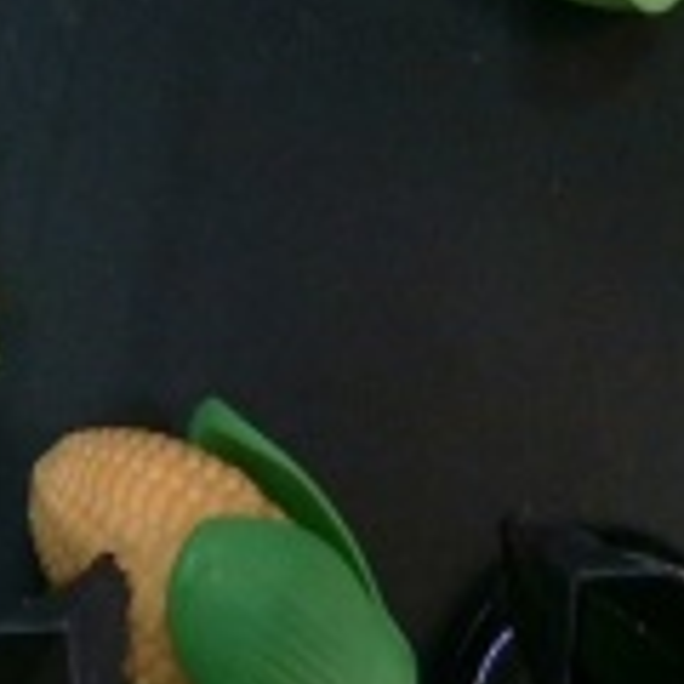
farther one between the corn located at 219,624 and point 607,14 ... Point 607,14
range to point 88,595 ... 12.5 cm
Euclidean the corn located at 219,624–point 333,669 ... 2.4 cm
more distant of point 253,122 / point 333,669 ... Point 253,122
